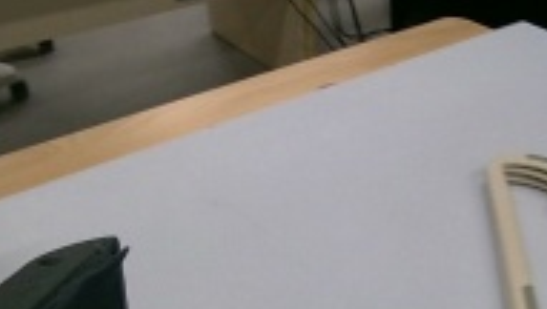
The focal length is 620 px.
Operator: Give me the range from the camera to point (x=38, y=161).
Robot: 53.2 centimetres
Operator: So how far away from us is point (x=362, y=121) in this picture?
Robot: 52.0 centimetres
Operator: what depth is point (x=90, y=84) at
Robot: 197.3 centimetres
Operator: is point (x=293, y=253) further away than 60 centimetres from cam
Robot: No
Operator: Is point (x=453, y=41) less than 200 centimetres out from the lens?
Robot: Yes
